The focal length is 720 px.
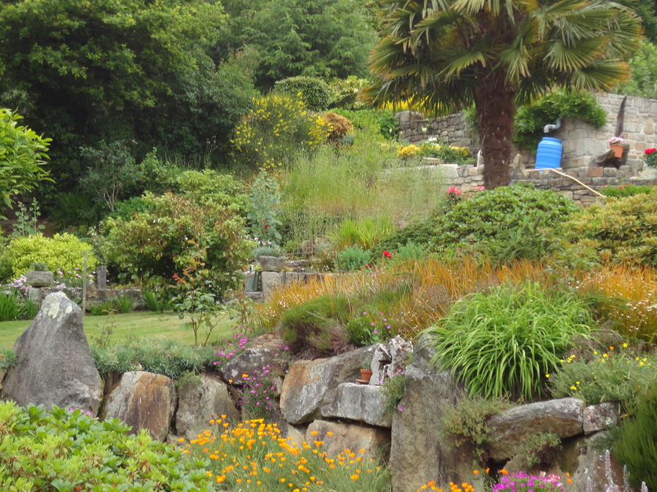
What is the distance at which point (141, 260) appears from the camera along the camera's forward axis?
34.5ft

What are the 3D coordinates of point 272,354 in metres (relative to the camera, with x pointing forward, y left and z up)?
(6.66, 0.51, -1.00)

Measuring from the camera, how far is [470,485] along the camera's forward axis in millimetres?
4695

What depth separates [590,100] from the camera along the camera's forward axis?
17352 mm

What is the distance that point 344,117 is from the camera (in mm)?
19805

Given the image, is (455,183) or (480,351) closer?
(480,351)

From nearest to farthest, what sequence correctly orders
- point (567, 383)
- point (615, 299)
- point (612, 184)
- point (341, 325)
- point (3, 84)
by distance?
point (567, 383), point (615, 299), point (341, 325), point (612, 184), point (3, 84)

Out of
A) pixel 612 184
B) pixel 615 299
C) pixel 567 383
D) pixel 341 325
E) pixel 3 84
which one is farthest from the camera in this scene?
pixel 3 84

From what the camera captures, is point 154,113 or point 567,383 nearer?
point 567,383

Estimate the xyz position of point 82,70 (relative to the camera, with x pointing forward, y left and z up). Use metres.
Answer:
(16.61, 5.52, 3.95)

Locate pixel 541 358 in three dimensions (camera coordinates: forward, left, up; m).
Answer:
(4.99, -1.50, -0.79)

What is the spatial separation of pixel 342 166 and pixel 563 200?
6.16 m

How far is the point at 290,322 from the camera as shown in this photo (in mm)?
6869

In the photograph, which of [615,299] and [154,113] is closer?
[615,299]

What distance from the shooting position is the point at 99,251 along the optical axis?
13.0 metres

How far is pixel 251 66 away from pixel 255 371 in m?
19.6

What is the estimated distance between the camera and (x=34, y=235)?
1322 cm

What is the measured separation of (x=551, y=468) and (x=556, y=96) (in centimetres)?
1481

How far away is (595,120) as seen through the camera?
17422 millimetres

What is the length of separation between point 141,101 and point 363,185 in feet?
24.2

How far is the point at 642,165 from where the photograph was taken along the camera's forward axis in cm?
1523

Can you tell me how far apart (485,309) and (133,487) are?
334cm

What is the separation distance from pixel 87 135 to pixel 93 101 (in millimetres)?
884
